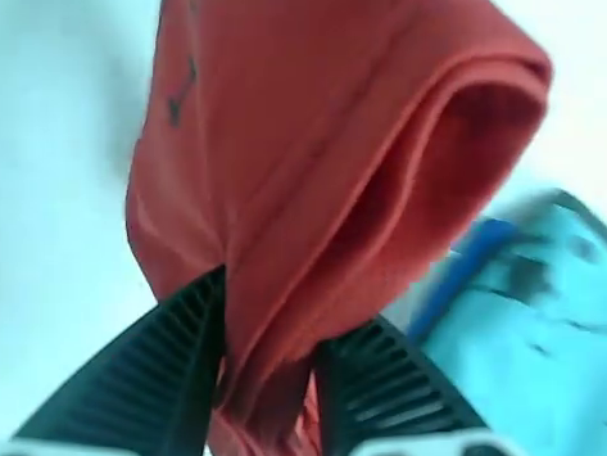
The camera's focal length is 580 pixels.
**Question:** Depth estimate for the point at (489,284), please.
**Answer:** 9.4 in

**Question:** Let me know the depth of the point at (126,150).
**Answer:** 10.4 in

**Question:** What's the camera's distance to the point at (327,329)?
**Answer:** 4.2 in

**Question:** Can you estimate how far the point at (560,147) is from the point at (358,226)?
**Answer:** 9.6 in

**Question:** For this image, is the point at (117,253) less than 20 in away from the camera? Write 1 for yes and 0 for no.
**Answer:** 1

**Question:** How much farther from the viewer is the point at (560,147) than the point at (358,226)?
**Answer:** 8.1 in

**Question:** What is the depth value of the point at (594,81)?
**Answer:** 12.0 in

